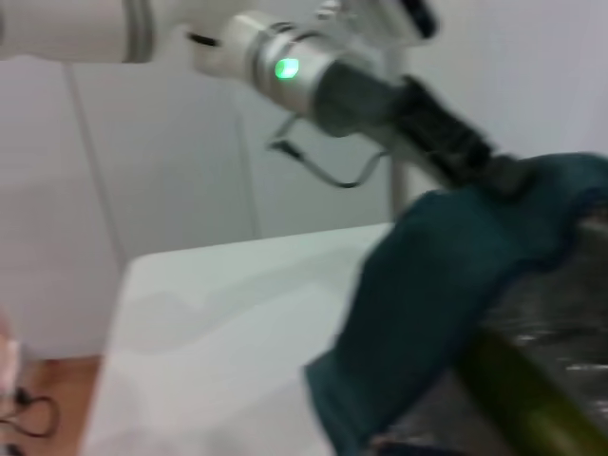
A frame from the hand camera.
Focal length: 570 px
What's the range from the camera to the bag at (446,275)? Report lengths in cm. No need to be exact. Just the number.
27
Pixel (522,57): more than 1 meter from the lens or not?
No
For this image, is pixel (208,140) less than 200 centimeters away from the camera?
Yes
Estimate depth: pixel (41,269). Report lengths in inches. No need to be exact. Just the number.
61
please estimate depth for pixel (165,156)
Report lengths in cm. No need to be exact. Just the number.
147
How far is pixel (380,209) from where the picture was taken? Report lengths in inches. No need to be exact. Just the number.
62
